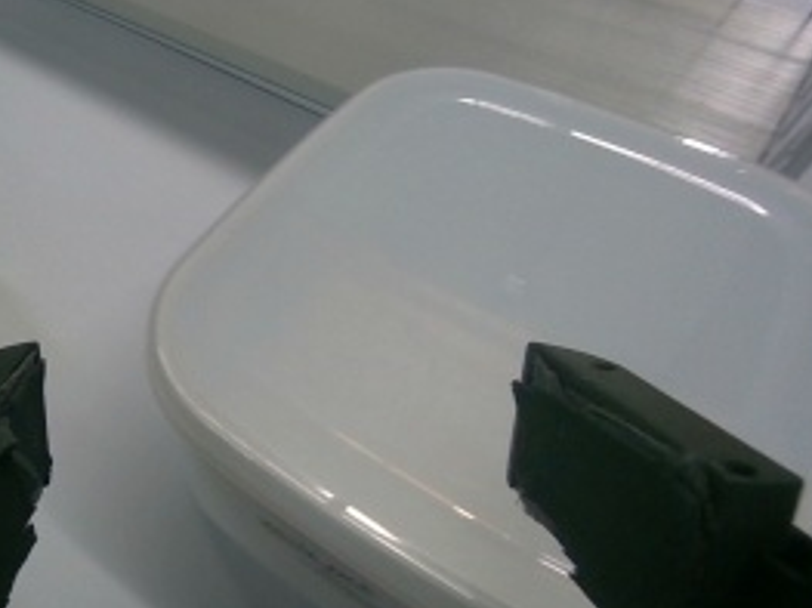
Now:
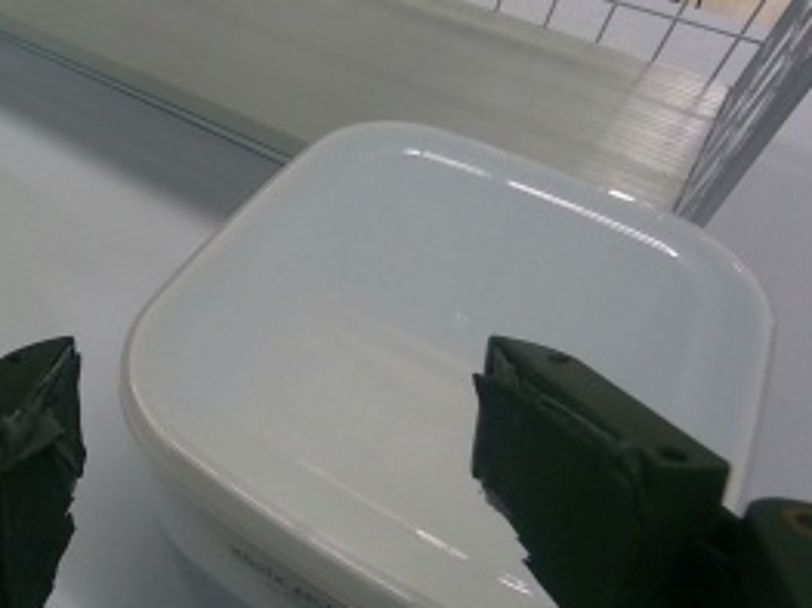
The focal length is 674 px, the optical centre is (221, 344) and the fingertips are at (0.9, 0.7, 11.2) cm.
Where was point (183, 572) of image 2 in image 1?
[213, 540]
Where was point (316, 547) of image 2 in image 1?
[350, 527]
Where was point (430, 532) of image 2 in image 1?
[472, 510]
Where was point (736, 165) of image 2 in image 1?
out of view
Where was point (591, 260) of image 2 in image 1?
[663, 219]
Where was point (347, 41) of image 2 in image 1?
out of view
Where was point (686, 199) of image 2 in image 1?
[775, 150]
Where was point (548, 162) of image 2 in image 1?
[617, 110]
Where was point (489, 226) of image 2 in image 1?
[549, 182]
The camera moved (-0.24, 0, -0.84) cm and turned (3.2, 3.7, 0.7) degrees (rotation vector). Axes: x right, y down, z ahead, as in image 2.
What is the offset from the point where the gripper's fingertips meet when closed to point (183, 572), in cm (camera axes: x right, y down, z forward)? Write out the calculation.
In image 1: (213, 540)
Lens distortion: small, but the point shifts too little to triangulate reliably
Depth by eye ≈ 17.4 cm
Right of the camera = (x - centre x) · depth / focal length = (183 - 221) · 17.4 / 674 = -1.0 cm
Down from the camera = (y - centre y) · depth / focal length = (572 - 344) · 17.4 / 674 = 5.9 cm
From the fingertips = (right, down, depth) - fingertips = (-1.0, 5.9, 17.4) - (0.9, 0.7, 11.2) = (-1.9, 5.2, 6.2) cm
If I closed now, would that point be between the fingertips? no
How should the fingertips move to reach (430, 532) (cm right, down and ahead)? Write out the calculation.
In image 1: (472, 510)
Lens distortion: small, but the point shifts too little to triangulate reliably
Depth by eye ≈ 18.1 cm
Right of the camera = (x - centre x) · depth / focal length = (430 - 221) · 18.1 / 674 = 5.6 cm
Down from the camera = (y - centre y) · depth / focal length = (532 - 344) · 18.1 / 674 = 5.0 cm
From the fingertips = (right, down, depth) - fingertips = (5.6, 5.0, 18.1) - (0.9, 0.7, 11.2) = (4.7, 4.3, 6.9) cm
If I closed now, would that point be between the fingertips? no
